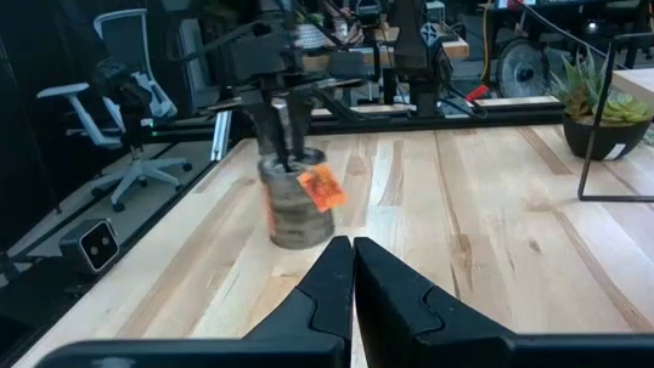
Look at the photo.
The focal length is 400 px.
What is the true 3D distance from the point at (x=548, y=61) to the point at (x=35, y=46)? Answer: Between the point at (x=548, y=61) and the point at (x=35, y=46), the distance is 382.5 centimeters.
Distance between the point at (x=78, y=242) and the point at (x=629, y=292) please Answer: Straight-line distance, the point at (x=78, y=242) to the point at (x=629, y=292): 50.8 centimeters.
What distance is the point at (x=416, y=20) from the camera at? Answer: From the viewpoint of this photo, the point at (x=416, y=20) is 64.2 centimeters away.
